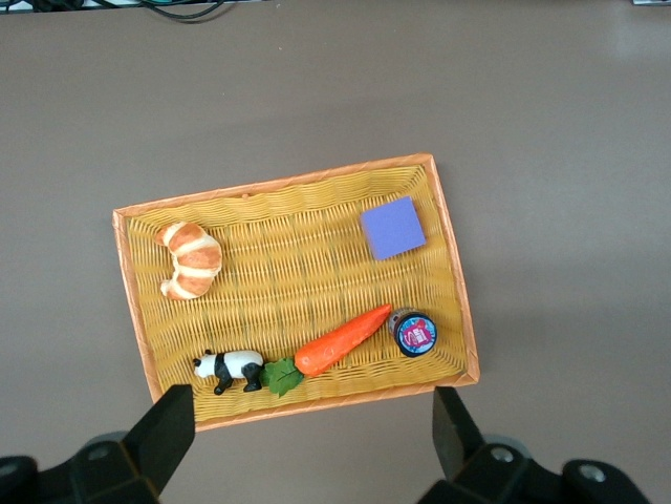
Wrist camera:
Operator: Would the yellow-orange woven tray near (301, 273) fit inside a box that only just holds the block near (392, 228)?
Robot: no
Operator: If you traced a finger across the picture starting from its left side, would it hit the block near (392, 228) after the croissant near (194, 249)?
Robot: yes
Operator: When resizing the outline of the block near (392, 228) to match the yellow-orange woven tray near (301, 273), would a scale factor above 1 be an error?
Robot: no
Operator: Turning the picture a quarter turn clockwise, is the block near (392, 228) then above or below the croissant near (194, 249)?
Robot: below
